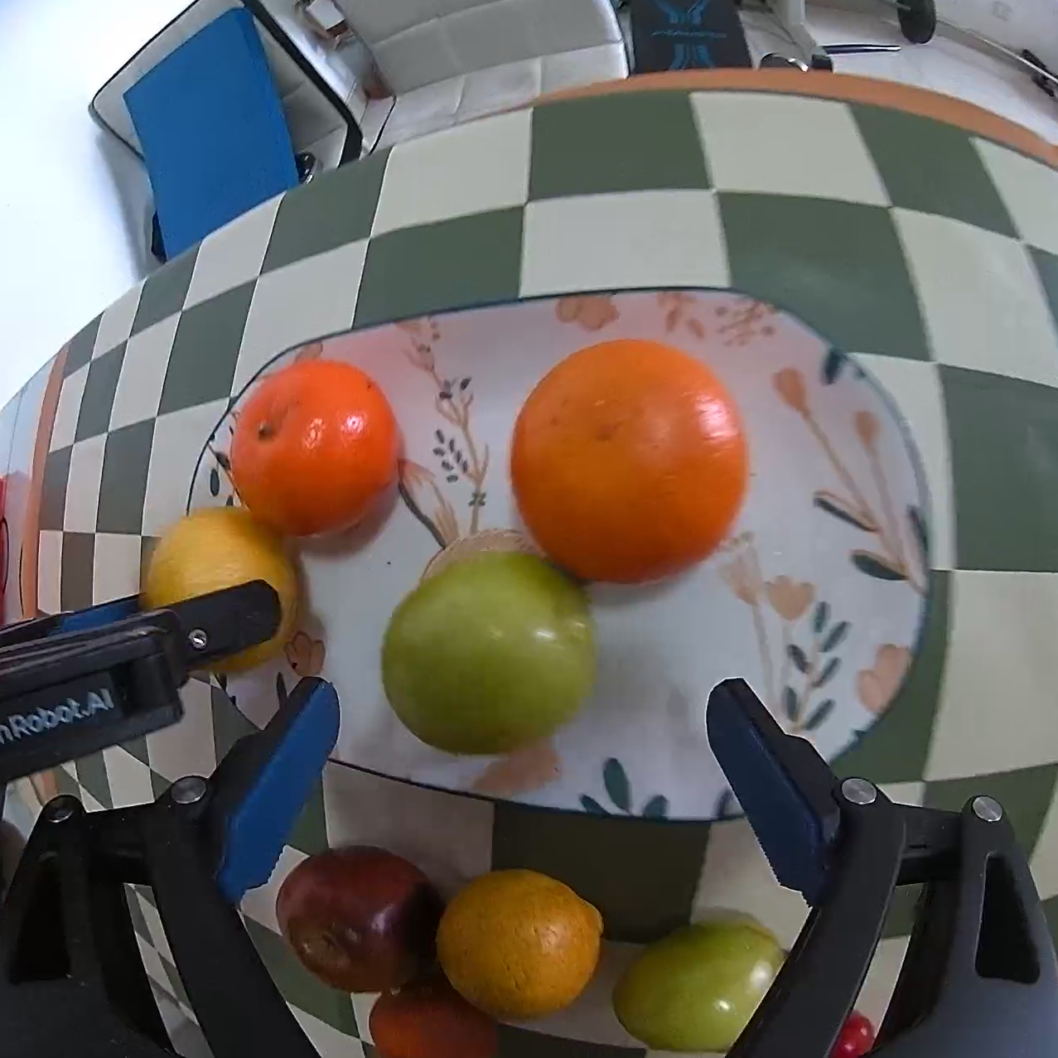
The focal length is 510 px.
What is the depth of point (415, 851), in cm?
18.1
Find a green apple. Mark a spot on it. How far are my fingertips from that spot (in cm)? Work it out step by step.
Where the fingertips would meet: at (524, 684), depth ~ 12.9 cm
Green apple: at (488, 653), depth ~ 11.5 cm
Forward = object depth - fingertip depth = 11.5 - 12.9 = -1.4 cm
Right of the fingertips ~ -0.8 cm
Down from the fingertips ~ -1.2 cm
Straight-line distance = sqrt(forward**2 + right**2 + down**2) = sqrt((-1.4)**2 + (-0.8)**2 + (-1.2)**2) = 2.0 cm
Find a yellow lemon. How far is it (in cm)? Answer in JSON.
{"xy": [219, 562], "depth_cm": 14.5}
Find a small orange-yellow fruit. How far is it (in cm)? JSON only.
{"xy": [517, 943], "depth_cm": 11.8}
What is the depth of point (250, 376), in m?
0.23
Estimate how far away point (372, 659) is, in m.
0.18
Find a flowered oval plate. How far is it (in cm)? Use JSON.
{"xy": [840, 446], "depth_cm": 12.8}
